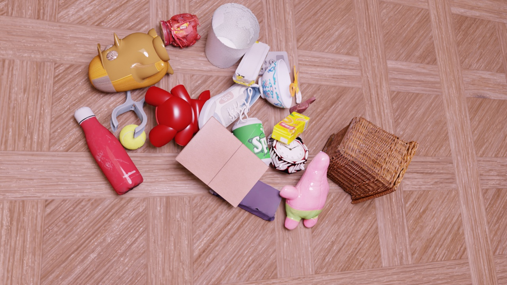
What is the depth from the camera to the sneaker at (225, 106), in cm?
98.8
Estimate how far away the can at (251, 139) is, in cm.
102.8
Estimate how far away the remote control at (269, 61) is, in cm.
113.8
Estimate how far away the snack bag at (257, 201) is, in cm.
101.2
